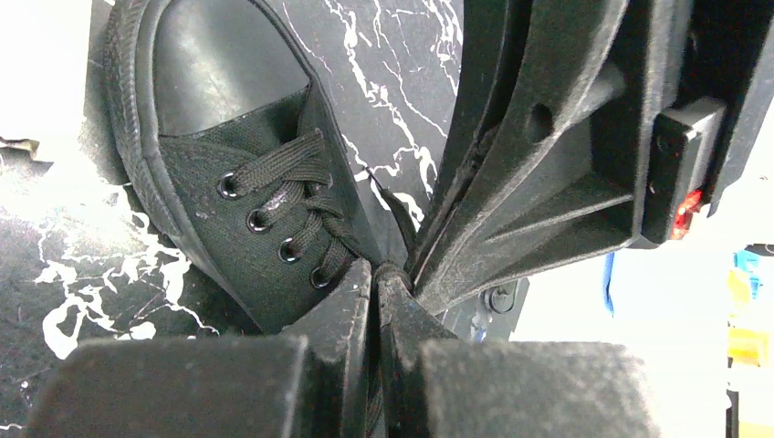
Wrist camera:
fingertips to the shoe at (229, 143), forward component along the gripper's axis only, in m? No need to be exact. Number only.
0.02
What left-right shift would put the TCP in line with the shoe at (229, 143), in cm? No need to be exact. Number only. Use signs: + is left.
+5
